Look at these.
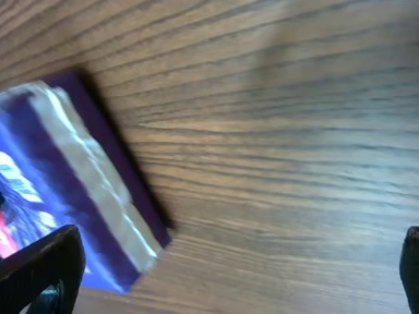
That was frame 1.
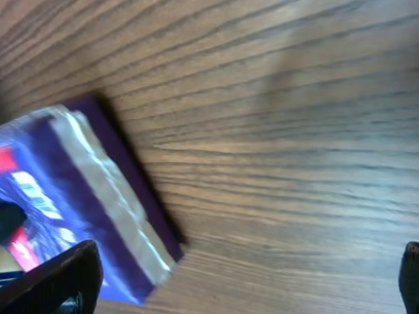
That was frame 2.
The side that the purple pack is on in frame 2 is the left.
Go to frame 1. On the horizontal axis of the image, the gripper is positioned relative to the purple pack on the right.
